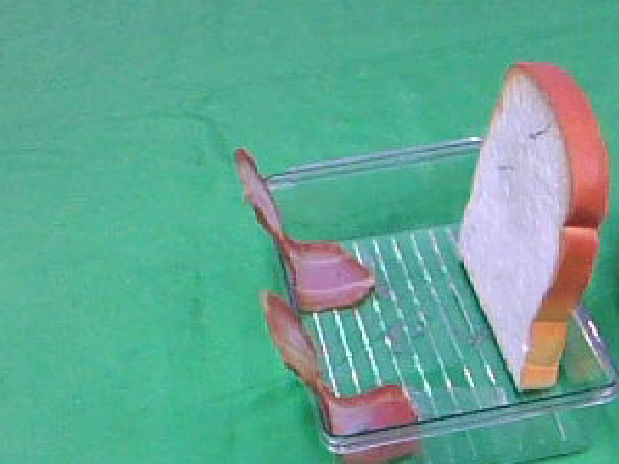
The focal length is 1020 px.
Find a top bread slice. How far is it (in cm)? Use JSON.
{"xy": [535, 212], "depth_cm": 45.7}
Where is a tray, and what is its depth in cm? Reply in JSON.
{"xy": [392, 206], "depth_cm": 57.8}
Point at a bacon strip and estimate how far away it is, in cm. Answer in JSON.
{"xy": [328, 278], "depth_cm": 55.5}
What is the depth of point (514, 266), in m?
0.49
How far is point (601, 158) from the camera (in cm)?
41.9
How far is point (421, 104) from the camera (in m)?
0.68
